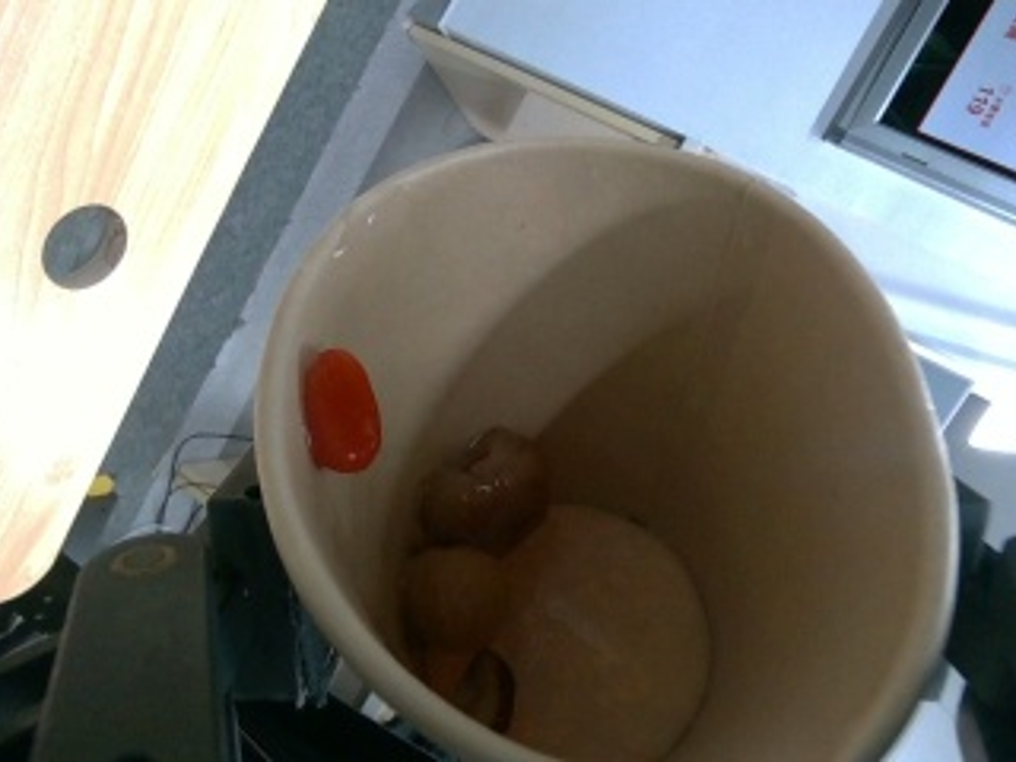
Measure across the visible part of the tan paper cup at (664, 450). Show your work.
True size ≈ 7.1 cm
Opposite edges: (259, 454), (941, 448)
Size in the image = √((941 - 259)² + (454 - 448)²) = 682 px
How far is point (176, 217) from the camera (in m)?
0.41
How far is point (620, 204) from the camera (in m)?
0.10
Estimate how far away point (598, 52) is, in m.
1.41
